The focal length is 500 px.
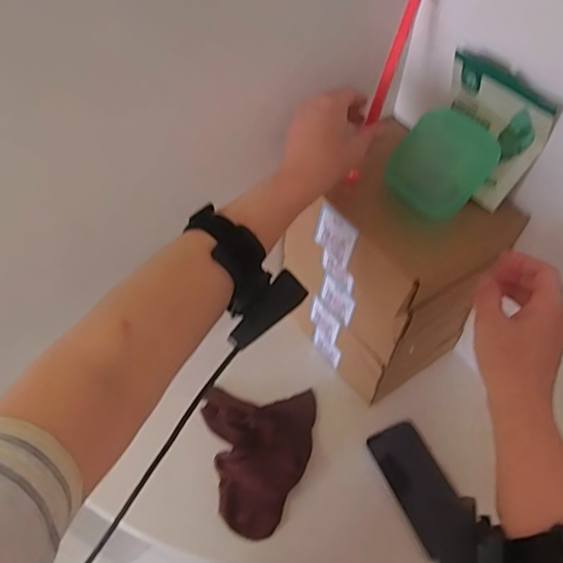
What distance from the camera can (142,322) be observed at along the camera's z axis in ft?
1.031

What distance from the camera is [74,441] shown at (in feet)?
0.977

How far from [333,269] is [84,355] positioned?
0.327 m

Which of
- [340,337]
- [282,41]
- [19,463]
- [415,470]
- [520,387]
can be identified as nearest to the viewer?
[19,463]

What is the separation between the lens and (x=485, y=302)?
0.379 metres

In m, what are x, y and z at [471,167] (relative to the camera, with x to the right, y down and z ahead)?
(0.172, -0.103, 0.455)

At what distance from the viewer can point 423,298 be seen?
1.541 ft

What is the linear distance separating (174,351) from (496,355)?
22.7cm

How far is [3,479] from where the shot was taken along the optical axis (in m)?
0.235

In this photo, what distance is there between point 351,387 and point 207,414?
0.188 m

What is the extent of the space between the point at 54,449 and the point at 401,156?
1.294 feet

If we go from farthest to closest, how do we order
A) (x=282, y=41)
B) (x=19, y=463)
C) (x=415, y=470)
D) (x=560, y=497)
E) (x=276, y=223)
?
1. (x=415, y=470)
2. (x=282, y=41)
3. (x=276, y=223)
4. (x=560, y=497)
5. (x=19, y=463)

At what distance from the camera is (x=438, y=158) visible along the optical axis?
474 mm

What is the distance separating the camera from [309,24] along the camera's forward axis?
50.0 cm

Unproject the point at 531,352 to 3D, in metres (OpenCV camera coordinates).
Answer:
(0.175, 0.050, 0.354)

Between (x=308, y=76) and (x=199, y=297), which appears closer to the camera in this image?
(x=199, y=297)

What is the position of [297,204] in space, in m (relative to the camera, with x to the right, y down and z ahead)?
(0.013, -0.062, 0.403)

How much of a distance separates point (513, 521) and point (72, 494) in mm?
264

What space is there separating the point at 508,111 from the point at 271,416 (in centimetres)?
42.3

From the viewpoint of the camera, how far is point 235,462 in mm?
574

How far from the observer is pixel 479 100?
49.4cm

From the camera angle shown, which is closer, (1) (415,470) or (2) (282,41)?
(2) (282,41)

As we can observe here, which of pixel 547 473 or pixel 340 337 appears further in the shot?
pixel 340 337
